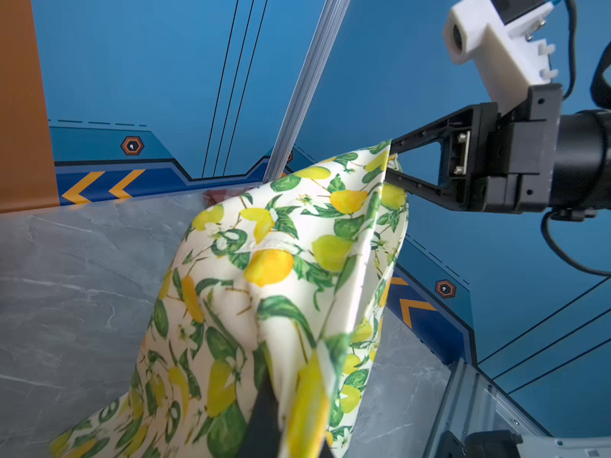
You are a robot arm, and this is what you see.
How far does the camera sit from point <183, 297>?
Depth: 125 millimetres.
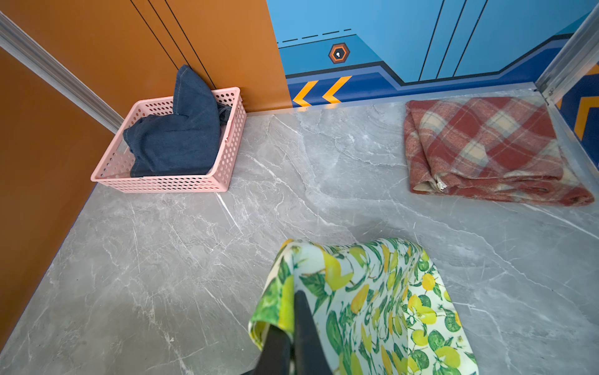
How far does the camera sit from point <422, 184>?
Depth: 391 millimetres.
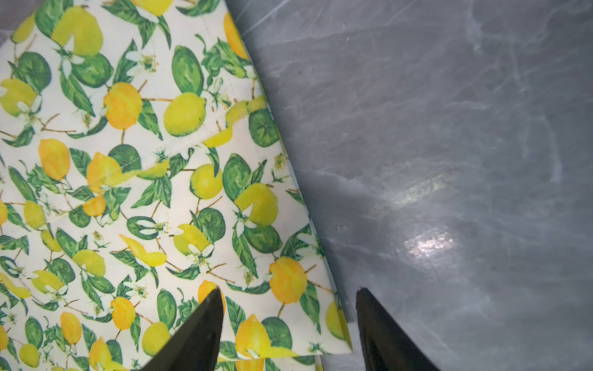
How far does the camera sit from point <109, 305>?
Depth: 148 millimetres.
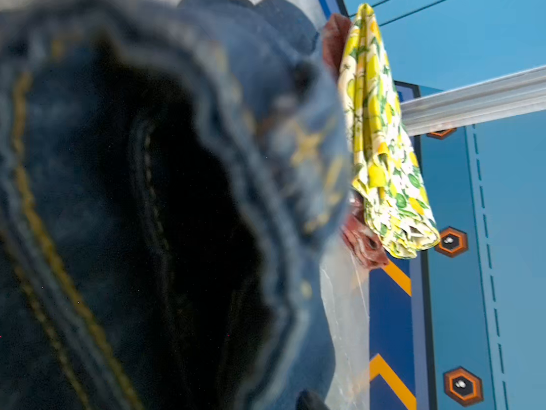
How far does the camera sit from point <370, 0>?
Depth: 488 millimetres.
